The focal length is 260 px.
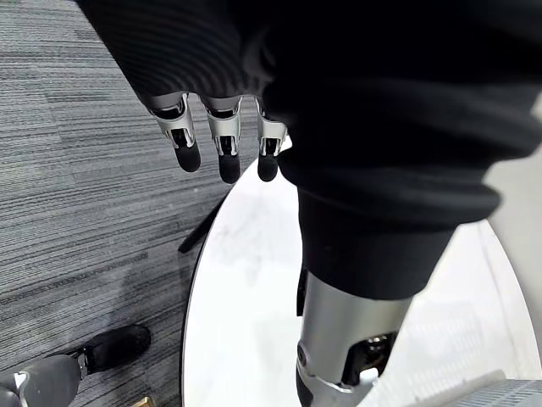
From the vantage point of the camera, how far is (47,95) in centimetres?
63.8

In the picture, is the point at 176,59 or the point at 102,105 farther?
the point at 102,105

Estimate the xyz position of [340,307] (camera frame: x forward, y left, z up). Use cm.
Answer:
(6.3, -1.6, -2.4)

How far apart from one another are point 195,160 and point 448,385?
46.3 centimetres

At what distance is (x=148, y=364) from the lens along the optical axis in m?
0.57

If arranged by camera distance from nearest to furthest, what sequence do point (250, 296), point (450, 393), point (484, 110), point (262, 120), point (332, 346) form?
1. point (484, 110)
2. point (332, 346)
3. point (262, 120)
4. point (250, 296)
5. point (450, 393)

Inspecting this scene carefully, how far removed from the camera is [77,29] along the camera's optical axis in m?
0.71

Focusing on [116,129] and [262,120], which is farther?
[116,129]

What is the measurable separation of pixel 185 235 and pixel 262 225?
0.45 meters

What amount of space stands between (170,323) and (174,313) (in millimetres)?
23

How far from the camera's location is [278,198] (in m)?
0.32

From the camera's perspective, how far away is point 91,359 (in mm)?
532

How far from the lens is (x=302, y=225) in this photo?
6.7 centimetres

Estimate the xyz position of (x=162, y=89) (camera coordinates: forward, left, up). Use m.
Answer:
(0.087, 0.039, 0.041)

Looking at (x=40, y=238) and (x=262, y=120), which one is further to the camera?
(x=40, y=238)

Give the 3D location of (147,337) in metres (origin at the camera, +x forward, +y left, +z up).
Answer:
(0.584, 0.294, -0.286)

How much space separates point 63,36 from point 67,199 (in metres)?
0.46

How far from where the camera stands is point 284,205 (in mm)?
319

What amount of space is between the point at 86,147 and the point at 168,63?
28.85 inches

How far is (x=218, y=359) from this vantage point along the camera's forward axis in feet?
0.76

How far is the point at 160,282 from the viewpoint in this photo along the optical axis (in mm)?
629

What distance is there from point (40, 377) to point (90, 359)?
20.4 cm

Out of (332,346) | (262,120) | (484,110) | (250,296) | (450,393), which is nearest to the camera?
(484,110)
